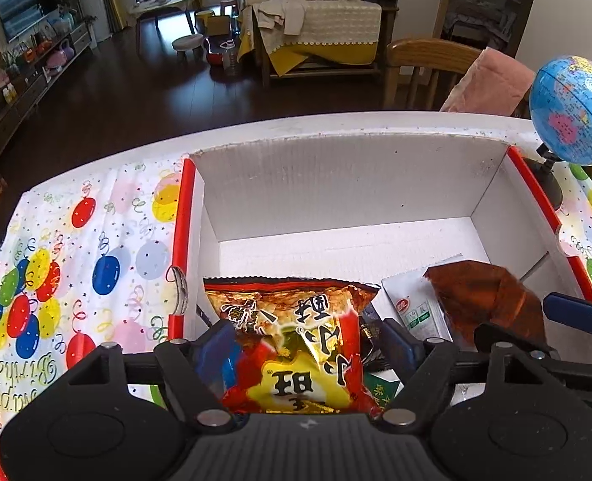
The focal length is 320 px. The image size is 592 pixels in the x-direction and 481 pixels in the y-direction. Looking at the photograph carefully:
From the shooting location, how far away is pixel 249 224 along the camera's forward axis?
281 mm

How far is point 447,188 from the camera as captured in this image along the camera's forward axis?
0.27m

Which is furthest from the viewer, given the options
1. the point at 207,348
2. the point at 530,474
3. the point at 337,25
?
the point at 337,25

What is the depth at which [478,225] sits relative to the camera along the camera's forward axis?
0.972 feet

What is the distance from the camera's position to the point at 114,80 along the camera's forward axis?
6.979 feet

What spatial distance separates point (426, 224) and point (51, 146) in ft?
7.75

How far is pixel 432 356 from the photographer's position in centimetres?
8.6

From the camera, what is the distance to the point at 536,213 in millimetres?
204

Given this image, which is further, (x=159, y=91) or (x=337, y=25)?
(x=159, y=91)

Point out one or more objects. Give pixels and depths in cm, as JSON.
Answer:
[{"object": "red-and-gold snack bag", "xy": [294, 339], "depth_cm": 14.8}, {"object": "white packet", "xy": [412, 310], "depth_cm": 23.3}, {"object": "white cardboard box", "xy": [344, 187], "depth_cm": 26.0}]

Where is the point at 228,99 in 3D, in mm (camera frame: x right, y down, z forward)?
(-422, -867, 1788)

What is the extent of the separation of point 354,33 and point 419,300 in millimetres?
1751

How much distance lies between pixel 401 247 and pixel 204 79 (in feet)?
7.15

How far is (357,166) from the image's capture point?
0.798 ft

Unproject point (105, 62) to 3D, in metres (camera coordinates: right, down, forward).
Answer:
(-1.977, -1.846, 2.444)

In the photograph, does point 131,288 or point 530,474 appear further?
point 131,288

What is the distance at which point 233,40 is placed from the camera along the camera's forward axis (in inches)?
71.41

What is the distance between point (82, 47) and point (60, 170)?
92.25 inches
